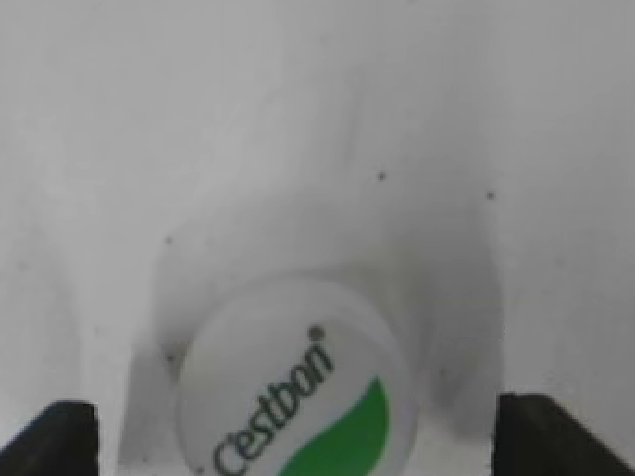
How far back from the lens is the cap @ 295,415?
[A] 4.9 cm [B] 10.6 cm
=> [B] 10.6 cm
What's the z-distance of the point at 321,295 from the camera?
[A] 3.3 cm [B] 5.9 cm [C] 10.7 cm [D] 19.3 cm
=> [C] 10.7 cm
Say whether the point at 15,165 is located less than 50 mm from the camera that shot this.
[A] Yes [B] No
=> [B] No
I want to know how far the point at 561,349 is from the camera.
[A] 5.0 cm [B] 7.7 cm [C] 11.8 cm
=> [C] 11.8 cm
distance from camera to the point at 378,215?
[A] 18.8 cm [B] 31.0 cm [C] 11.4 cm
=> [C] 11.4 cm
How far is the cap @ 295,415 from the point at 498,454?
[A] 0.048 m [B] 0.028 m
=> [B] 0.028 m
